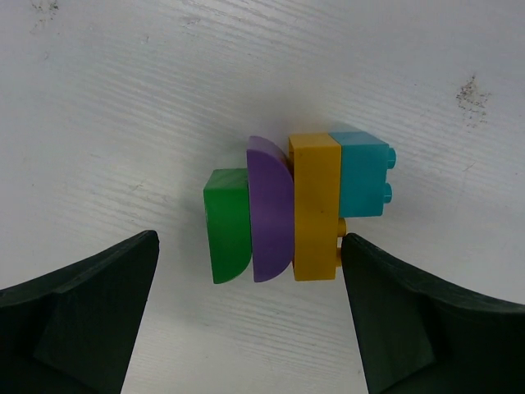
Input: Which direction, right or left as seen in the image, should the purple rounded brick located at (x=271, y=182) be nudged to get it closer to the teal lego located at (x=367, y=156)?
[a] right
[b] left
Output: [a] right
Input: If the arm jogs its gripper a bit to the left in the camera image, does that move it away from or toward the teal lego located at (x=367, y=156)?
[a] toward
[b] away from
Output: [b] away from
